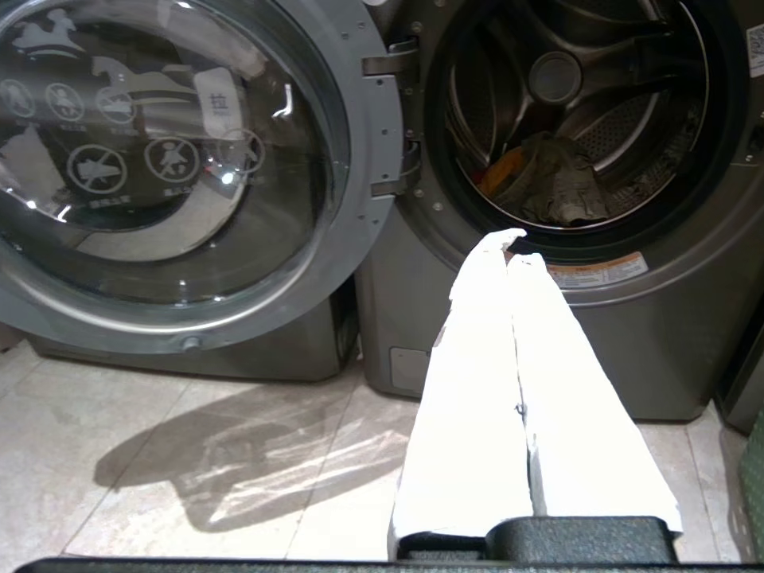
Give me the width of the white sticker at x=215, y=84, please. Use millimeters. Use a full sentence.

The true width of the white sticker at x=215, y=84 is 41 millimeters.

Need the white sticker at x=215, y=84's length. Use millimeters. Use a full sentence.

The span of the white sticker at x=215, y=84 along its longest direction is 71 millimeters.

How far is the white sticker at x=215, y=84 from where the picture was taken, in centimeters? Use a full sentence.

From where the picture was taken, the white sticker at x=215, y=84 is about 56.2 centimeters away.

